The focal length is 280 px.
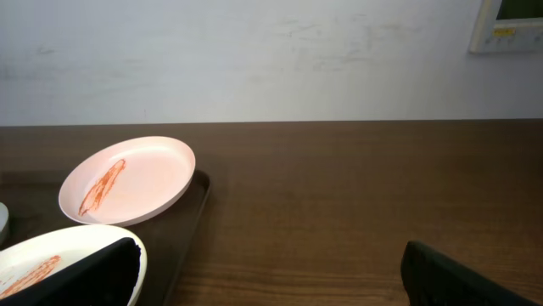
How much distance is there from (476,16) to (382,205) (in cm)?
39.9

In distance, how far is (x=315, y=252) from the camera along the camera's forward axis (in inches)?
11.72

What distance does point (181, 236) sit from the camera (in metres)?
0.32

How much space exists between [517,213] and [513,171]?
0.11 metres

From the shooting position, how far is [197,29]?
550 millimetres

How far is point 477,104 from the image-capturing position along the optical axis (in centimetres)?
55.7

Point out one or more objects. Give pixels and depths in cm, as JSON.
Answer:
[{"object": "white wall", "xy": [254, 59], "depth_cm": 56.6}]

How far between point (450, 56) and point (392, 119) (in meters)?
0.15

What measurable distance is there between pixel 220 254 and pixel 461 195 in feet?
1.06

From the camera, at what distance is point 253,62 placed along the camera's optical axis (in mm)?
570

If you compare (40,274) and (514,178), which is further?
(514,178)

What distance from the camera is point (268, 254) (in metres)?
0.30

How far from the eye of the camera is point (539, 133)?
494mm

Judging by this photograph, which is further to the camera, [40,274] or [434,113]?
[434,113]

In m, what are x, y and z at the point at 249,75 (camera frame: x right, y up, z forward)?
(-0.041, 0.162, 0.584)

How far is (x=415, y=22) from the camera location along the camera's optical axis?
49.8 centimetres

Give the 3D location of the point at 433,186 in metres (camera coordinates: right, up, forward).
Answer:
(0.231, -0.049, 0.383)

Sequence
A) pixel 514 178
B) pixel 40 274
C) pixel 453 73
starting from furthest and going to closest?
pixel 453 73, pixel 514 178, pixel 40 274
